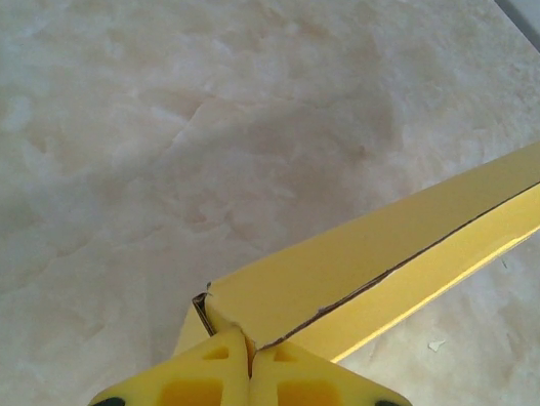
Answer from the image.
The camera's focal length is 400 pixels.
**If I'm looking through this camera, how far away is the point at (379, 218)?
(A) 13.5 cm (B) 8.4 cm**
(A)

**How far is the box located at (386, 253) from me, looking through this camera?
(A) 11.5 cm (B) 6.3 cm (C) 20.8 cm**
(A)

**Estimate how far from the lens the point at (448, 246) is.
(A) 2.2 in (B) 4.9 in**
(B)

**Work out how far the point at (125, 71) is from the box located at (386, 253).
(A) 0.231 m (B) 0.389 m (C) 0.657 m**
(A)

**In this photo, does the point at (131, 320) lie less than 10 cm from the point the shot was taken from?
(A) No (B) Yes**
(A)

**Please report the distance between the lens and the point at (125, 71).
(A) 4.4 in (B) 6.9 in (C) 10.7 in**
(C)

